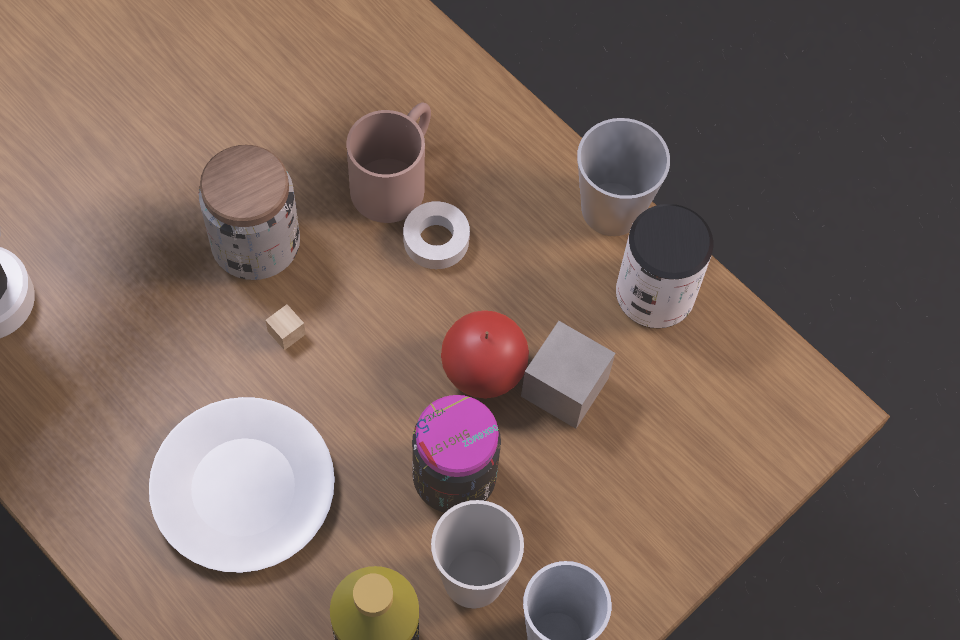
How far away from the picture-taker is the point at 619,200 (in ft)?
4.748

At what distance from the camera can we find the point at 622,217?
4.879ft

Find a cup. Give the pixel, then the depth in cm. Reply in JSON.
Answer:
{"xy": [476, 551], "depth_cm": 139.5}

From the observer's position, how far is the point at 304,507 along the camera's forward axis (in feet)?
4.592

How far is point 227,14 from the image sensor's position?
1625 millimetres

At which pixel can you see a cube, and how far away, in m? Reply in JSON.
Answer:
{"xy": [567, 374], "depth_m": 1.409}

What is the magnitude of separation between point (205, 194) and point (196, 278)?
0.393ft

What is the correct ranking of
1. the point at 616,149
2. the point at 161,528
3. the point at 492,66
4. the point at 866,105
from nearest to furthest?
the point at 161,528
the point at 616,149
the point at 492,66
the point at 866,105

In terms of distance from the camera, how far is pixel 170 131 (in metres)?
1.565

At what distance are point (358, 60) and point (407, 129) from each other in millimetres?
148

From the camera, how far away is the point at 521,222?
1.537 m

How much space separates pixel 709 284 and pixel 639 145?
146 mm

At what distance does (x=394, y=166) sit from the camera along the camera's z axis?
1.553 meters

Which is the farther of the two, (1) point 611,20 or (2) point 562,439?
(1) point 611,20

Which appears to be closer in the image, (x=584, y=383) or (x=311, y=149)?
(x=584, y=383)

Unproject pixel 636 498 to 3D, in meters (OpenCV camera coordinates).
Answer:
(0.137, 0.157, 1.425)

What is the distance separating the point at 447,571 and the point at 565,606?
0.348ft

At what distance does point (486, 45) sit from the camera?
2355 millimetres

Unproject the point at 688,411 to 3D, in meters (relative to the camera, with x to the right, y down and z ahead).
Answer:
(0.188, 0.082, 1.461)
